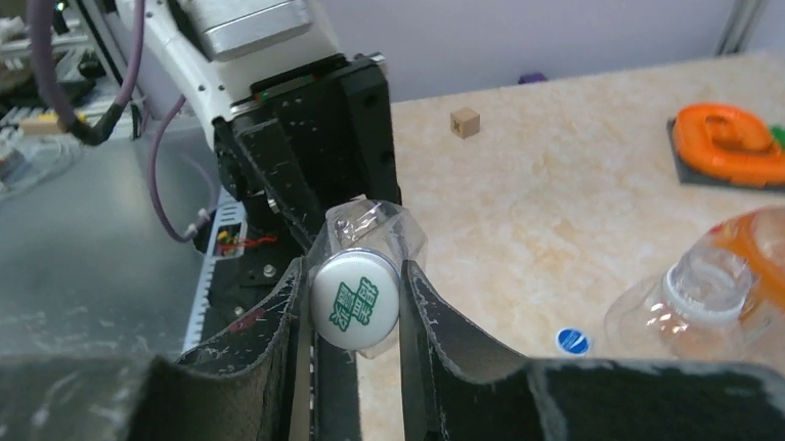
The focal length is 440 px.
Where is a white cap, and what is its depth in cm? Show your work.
Location: (355, 282)
Endpoints: (355, 249), (355, 349)
Apparent size = 349 - 249 = 100 px
Physical size ~ 3.1 cm
Distance from the camera = focal length * physical size / apparent size = 440 * 3.1 / 100 = 13.6 cm
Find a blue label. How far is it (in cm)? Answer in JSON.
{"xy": [572, 342], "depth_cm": 37.9}
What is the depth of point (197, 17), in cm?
15.9
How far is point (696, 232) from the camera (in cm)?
46.8
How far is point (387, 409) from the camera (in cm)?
37.0
